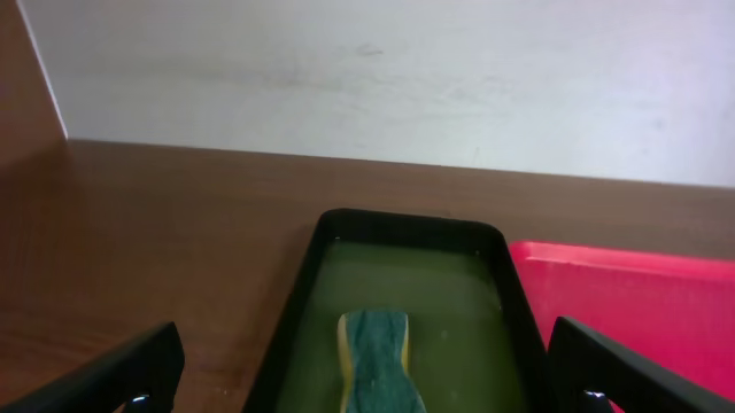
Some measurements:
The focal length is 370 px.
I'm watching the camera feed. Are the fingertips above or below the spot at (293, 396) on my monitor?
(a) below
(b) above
b
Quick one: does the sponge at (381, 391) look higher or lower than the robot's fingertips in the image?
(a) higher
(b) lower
b
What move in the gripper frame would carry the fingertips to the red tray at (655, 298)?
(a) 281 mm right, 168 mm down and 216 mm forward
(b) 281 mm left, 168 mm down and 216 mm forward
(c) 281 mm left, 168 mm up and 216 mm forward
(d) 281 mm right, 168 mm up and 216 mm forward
a
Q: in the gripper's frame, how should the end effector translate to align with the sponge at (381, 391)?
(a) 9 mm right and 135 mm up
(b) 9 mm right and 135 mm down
b
